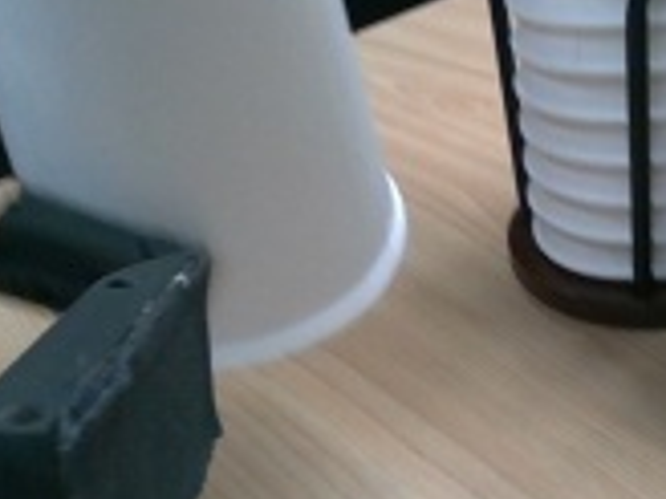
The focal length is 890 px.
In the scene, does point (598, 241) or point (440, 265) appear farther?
point (440, 265)

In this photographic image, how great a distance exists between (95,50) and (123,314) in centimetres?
8.5

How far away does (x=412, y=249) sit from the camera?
0.366 m

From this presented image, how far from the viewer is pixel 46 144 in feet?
0.559

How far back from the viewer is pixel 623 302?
288 mm

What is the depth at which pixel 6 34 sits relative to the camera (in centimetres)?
16.2

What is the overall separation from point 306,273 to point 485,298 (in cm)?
15.3

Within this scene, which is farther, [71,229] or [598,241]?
[598,241]

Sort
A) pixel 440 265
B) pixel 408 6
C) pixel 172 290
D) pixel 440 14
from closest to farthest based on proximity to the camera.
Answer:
pixel 172 290 < pixel 440 265 < pixel 440 14 < pixel 408 6

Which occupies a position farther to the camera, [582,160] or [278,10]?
[582,160]

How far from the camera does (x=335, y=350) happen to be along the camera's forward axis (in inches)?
12.64

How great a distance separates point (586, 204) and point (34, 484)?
24.2 centimetres

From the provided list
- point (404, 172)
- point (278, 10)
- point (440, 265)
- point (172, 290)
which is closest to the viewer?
point (172, 290)

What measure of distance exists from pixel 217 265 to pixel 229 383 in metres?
0.149

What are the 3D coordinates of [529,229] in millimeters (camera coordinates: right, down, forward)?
(76, -8, 333)

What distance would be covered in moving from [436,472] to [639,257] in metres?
0.095

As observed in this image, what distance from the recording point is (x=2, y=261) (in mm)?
169

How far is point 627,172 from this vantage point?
0.267m

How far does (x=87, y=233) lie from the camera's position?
6.65 inches

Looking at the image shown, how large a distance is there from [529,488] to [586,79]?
0.122m

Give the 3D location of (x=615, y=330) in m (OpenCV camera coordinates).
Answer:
(0.097, 0.028, 0.293)

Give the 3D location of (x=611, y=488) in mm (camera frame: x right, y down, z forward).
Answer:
(78, 67, 238)

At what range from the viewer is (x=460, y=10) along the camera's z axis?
2.005ft
